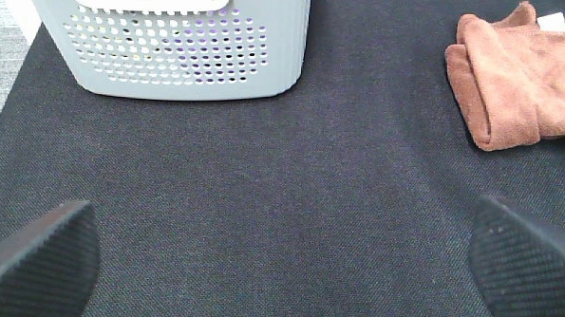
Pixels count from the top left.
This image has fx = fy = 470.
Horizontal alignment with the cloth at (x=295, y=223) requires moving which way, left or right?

right

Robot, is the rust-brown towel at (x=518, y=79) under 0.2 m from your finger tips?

no

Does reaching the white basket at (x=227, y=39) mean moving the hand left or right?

left

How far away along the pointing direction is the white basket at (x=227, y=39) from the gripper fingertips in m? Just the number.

0.276

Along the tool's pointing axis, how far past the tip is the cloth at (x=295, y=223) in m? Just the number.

0.211

